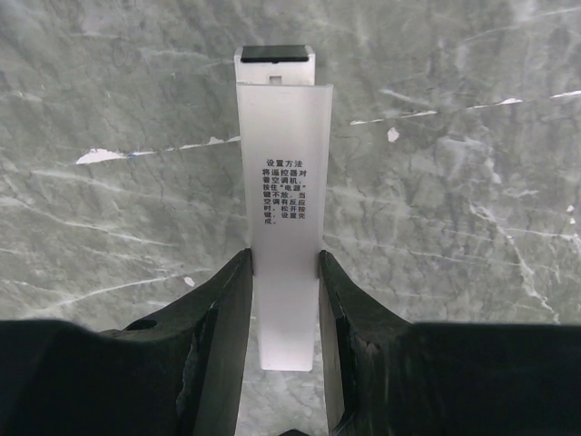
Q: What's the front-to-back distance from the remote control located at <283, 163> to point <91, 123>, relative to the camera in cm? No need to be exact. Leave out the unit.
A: 4
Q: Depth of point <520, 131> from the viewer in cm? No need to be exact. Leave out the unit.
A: 17
